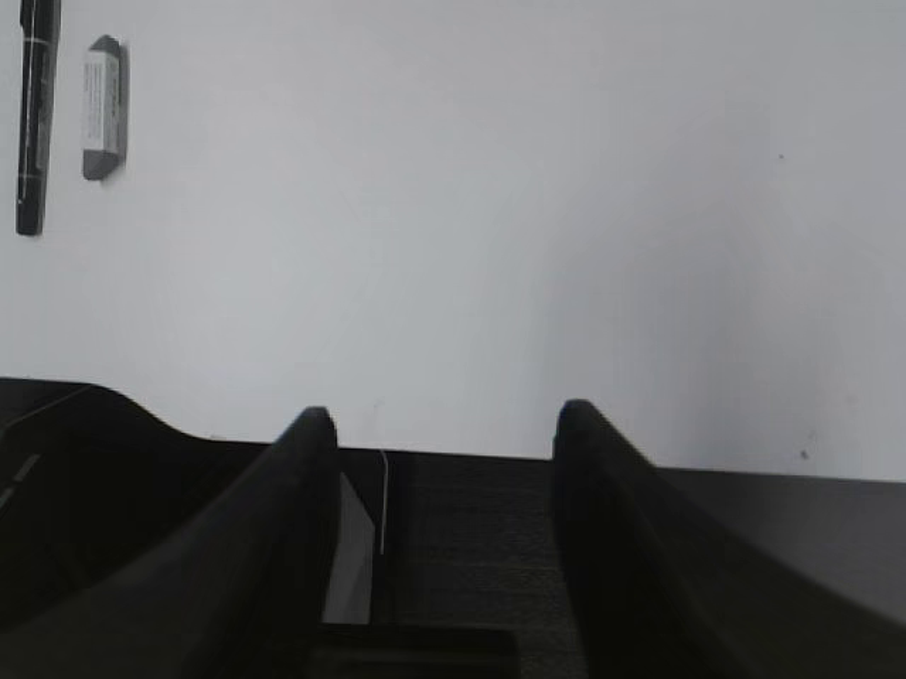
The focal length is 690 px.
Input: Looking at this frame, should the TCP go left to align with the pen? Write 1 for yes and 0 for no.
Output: 1
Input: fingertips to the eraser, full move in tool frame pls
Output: Looks like 151 millimeters to the left, 28 millimeters up and 226 millimeters forward.
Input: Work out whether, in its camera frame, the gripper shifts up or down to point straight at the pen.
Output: It's up.
